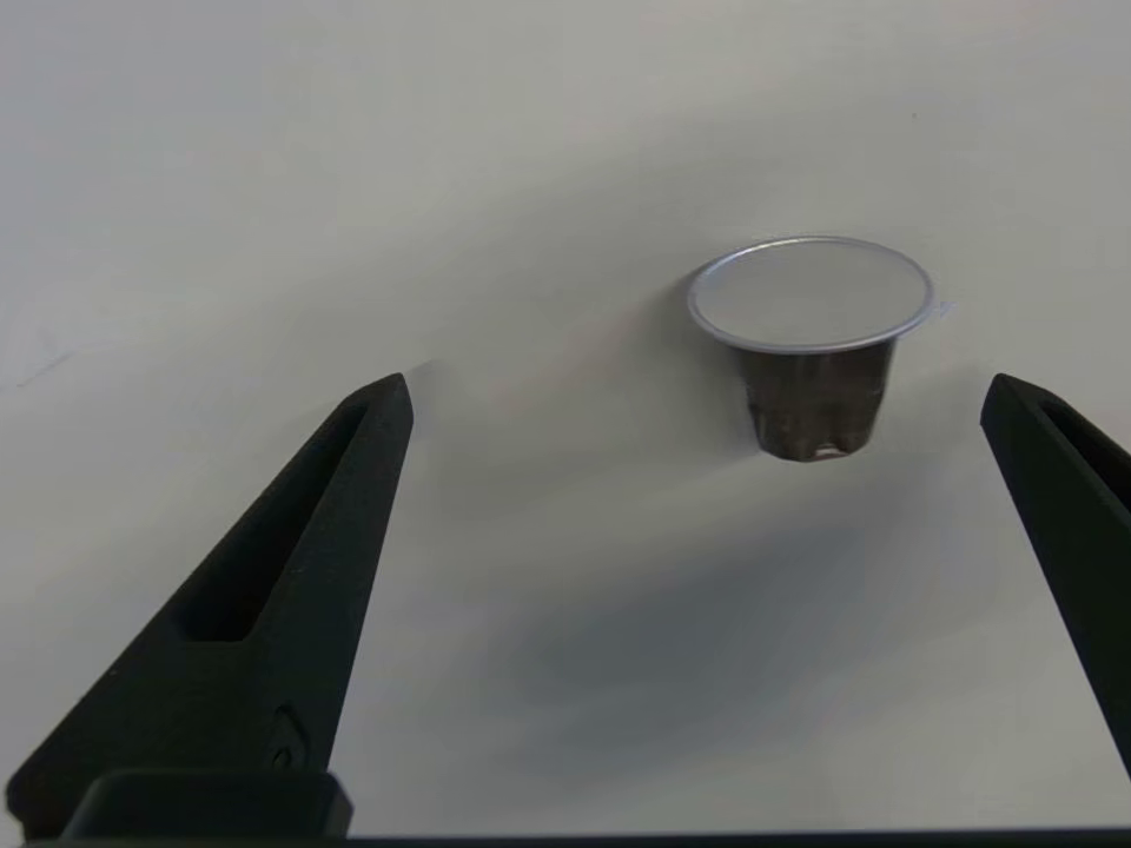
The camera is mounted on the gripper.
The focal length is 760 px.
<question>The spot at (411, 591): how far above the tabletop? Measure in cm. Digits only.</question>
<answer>0.0</answer>
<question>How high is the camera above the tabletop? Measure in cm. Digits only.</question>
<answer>13.4</answer>
